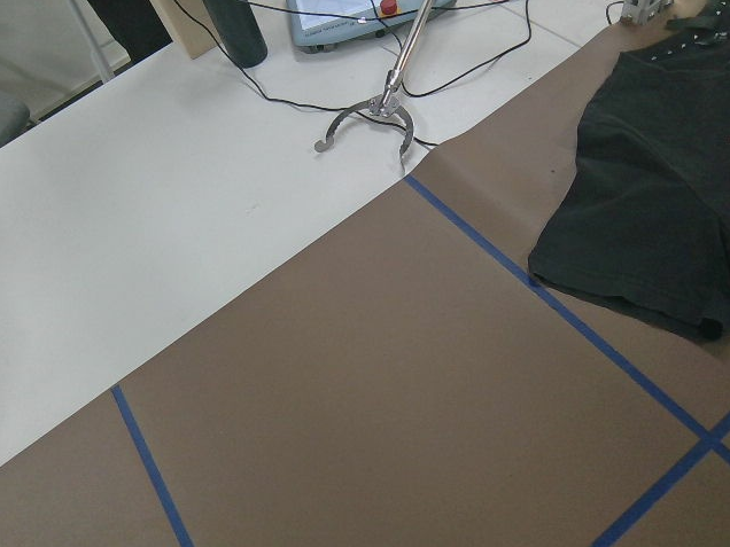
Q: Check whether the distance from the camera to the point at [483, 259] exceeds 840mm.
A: nope
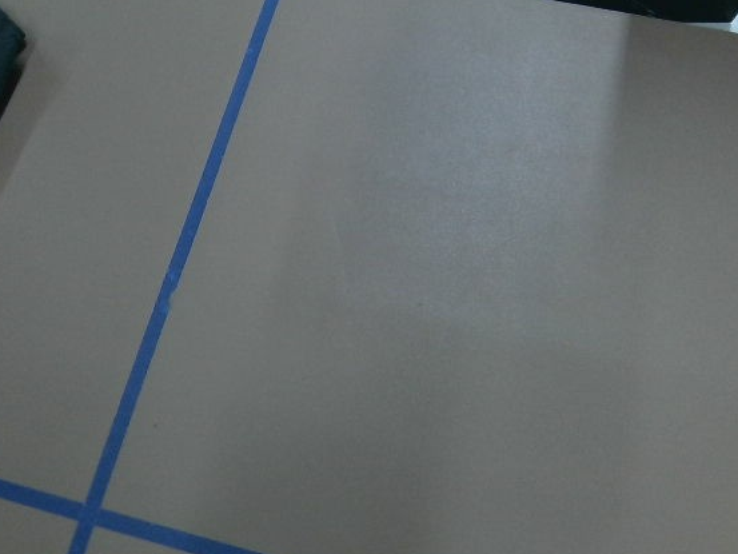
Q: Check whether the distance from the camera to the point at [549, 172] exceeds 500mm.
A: nope
